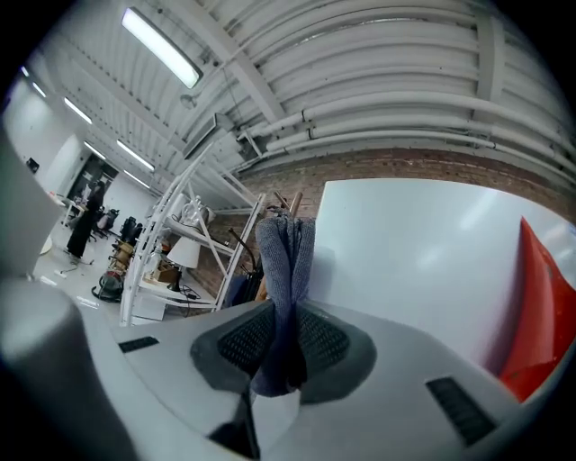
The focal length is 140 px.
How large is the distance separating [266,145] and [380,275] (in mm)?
1479

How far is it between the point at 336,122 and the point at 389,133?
1.334ft

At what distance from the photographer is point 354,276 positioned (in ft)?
0.36

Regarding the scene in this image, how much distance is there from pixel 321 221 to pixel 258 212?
102.9 centimetres

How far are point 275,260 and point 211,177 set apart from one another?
3.370 ft

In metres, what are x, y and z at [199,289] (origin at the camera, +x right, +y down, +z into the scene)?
(-0.744, 0.469, 0.991)

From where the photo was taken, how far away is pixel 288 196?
114.7 centimetres

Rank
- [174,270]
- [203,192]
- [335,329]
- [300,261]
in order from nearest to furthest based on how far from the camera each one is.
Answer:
1. [335,329]
2. [300,261]
3. [174,270]
4. [203,192]

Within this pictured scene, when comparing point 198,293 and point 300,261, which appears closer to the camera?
point 300,261

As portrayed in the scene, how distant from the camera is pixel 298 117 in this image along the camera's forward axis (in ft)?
2.85

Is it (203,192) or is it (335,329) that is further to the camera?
(203,192)

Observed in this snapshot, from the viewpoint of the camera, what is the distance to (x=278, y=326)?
9.6cm

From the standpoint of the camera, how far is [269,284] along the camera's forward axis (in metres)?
0.10

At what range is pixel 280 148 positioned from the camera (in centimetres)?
118.5

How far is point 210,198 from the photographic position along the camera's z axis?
1.25 m

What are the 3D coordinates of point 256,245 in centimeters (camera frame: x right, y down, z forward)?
(-25.3, 9.2, 108.1)

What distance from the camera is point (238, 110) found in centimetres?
123.3

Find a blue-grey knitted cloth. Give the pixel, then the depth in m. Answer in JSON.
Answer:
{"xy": [286, 262], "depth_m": 0.106}
